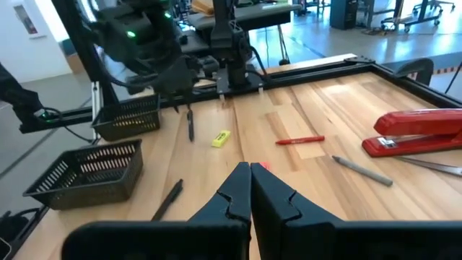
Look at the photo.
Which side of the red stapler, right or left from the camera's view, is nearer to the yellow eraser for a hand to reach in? left
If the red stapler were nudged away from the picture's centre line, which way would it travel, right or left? right
